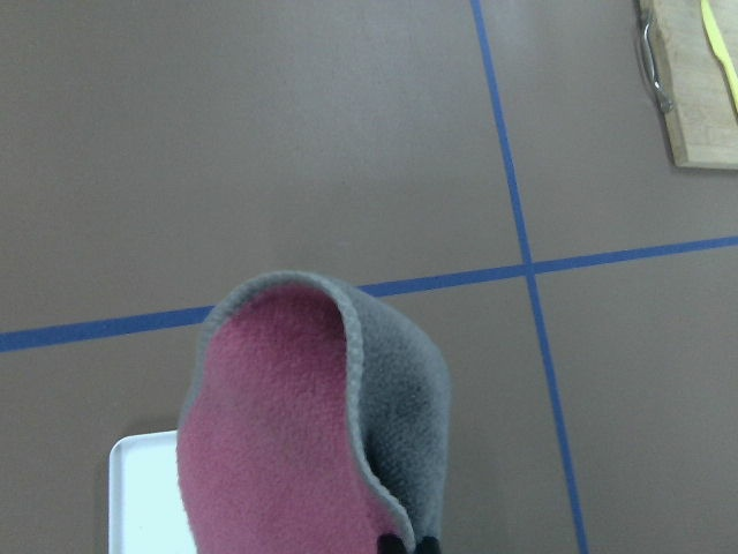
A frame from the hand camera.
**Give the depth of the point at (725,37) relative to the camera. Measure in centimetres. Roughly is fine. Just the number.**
65

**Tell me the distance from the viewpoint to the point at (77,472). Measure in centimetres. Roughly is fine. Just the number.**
29

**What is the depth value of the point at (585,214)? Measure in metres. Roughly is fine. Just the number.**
0.51

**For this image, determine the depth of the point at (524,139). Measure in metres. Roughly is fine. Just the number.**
0.49

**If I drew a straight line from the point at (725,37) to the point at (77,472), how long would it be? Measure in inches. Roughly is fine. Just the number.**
31

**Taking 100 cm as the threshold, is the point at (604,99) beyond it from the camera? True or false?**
False

